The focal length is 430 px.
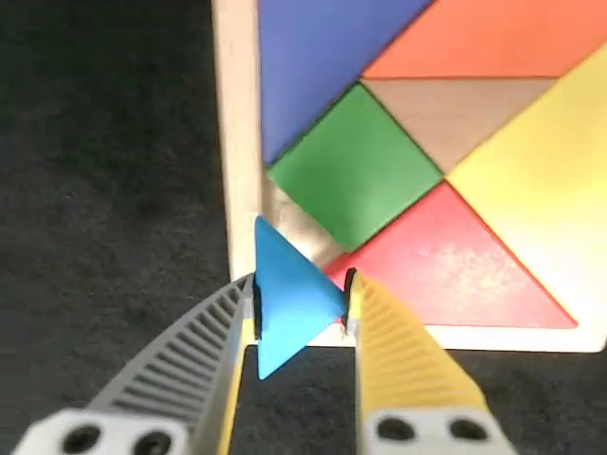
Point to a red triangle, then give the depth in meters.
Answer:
(446, 271), 0.131 meters

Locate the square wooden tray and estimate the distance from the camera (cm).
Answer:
(238,142), 12.3 cm

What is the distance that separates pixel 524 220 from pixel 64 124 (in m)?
0.136

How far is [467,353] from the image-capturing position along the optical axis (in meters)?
0.151

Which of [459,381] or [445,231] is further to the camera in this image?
[445,231]

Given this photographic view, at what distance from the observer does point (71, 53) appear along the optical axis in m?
0.119

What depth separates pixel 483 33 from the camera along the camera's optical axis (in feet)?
0.341

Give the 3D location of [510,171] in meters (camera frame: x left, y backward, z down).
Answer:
(-0.059, -0.118, -0.014)

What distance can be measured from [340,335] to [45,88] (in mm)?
116

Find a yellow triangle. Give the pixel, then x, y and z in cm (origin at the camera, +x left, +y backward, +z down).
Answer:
(542,179), at (-6.8, -11.9, -1.2)

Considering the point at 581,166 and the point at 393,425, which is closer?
the point at 393,425

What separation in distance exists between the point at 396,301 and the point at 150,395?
63 millimetres

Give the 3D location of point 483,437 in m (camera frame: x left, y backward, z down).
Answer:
(-0.032, -0.072, 0.036)

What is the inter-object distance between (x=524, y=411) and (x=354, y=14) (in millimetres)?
151

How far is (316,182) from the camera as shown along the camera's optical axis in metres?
0.123

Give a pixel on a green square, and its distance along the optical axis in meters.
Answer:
(357, 175), 0.122 meters

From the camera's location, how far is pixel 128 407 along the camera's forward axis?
0.078m

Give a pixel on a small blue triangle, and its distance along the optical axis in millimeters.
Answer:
(285,318), 117 millimeters

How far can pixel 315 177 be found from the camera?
0.402ft

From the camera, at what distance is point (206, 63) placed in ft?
0.388

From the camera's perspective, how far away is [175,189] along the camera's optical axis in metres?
0.134

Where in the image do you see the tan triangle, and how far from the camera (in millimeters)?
(456, 109), 113 millimeters

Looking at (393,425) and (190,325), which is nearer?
(393,425)
